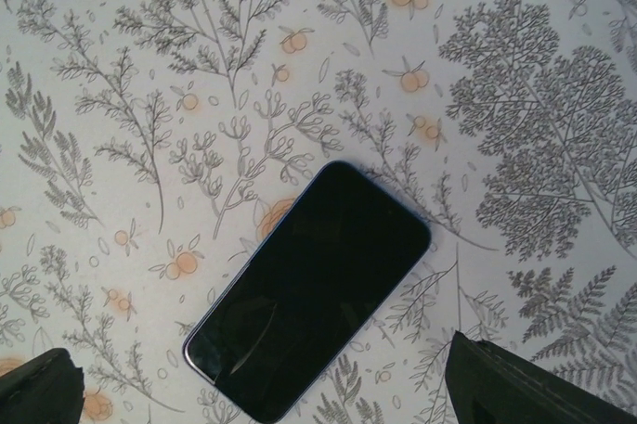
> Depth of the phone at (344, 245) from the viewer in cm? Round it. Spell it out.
Twenty-two centimetres
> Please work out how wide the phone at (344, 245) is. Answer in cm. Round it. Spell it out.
Seven centimetres
